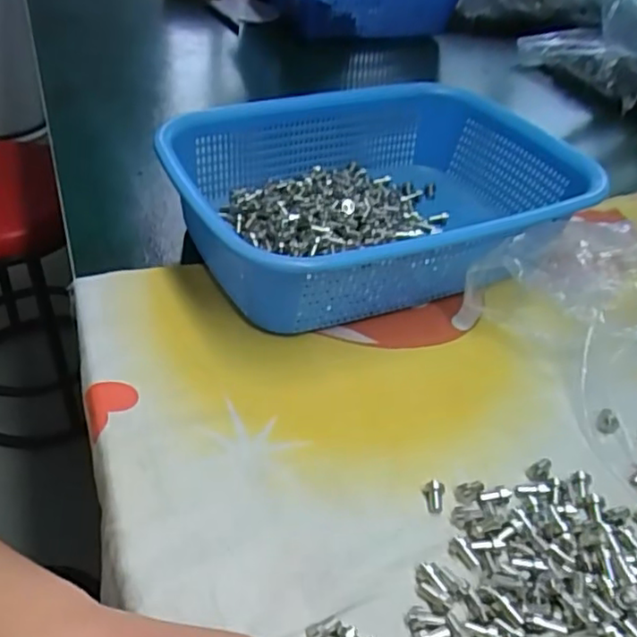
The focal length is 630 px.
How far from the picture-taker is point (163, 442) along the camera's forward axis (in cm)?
32.8

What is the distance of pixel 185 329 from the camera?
39.8 cm

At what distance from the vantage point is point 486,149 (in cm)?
53.9

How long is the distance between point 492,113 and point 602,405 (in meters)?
0.26

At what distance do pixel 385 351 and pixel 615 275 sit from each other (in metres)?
0.15

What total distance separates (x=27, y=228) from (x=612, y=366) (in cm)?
87.8

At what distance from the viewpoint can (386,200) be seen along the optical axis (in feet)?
1.66

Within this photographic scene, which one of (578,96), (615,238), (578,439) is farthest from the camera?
(578,96)

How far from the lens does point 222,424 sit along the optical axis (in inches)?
13.43

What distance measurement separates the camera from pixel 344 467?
0.33 m

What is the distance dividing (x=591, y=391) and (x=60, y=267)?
1194mm

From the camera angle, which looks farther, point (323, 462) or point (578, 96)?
point (578, 96)

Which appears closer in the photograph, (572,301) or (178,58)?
(572,301)

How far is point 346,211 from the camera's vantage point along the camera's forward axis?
469mm

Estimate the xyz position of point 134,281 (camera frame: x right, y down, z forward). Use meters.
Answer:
(-0.128, -0.025, 0.430)

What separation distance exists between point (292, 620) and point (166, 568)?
0.06 m

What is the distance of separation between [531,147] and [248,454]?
339 millimetres

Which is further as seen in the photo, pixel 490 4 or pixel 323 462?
pixel 490 4

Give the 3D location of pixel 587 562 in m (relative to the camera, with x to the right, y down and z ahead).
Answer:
(0.123, 0.113, 0.299)

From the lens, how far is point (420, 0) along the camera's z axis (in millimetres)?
810

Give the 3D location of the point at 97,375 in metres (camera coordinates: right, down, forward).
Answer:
(-0.131, 0.034, 0.362)

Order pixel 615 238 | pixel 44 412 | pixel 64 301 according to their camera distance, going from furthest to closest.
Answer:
pixel 64 301
pixel 44 412
pixel 615 238

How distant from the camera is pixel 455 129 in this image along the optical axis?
1.810 feet
